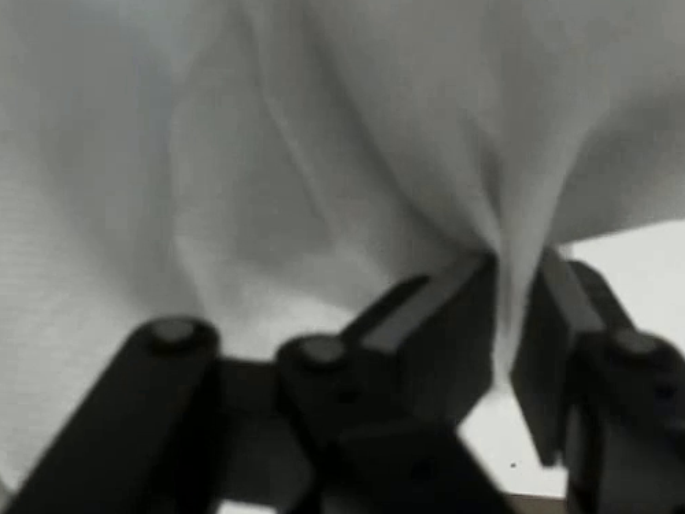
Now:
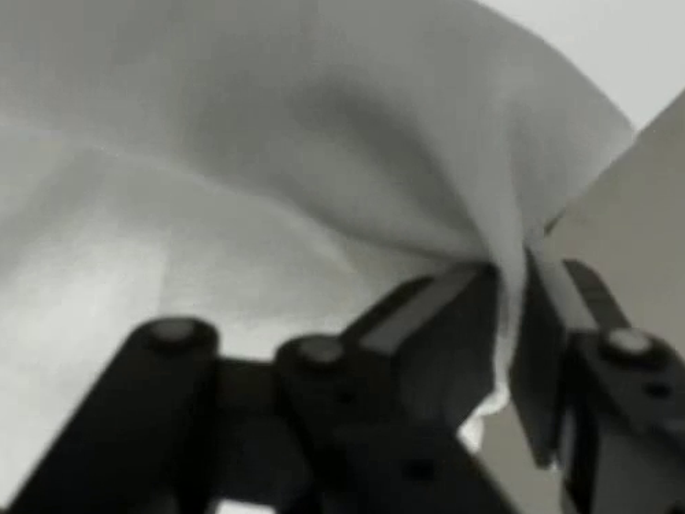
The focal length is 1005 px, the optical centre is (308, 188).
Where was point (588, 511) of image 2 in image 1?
on the gripper
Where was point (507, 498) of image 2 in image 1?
on the gripper
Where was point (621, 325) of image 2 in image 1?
on the gripper
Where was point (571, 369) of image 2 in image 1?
on the gripper
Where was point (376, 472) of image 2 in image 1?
on the gripper
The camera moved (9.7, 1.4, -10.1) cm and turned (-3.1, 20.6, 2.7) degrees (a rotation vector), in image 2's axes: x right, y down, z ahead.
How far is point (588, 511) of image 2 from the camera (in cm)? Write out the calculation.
Same point in image 1: it moves with the camera, so can't triangulate
Depth by eye ≈ 9.2 cm
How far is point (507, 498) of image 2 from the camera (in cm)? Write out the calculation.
Same point in image 1: it moves with the camera, so can't triangulate
Depth by eye ≈ 9.3 cm
